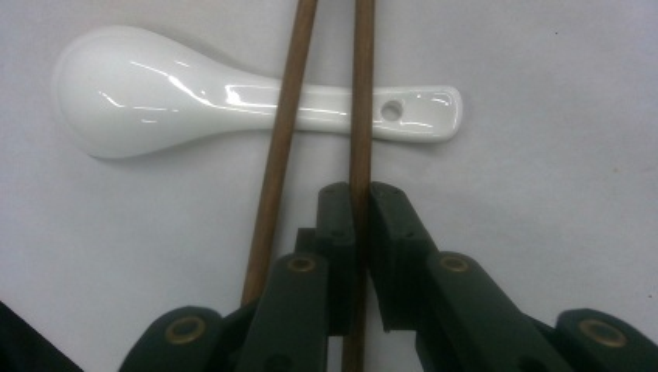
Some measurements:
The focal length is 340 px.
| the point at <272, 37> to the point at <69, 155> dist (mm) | 83 |
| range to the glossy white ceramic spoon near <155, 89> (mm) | 107 |
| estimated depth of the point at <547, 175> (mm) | 108 |
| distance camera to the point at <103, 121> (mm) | 110 |
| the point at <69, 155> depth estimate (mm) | 119 |
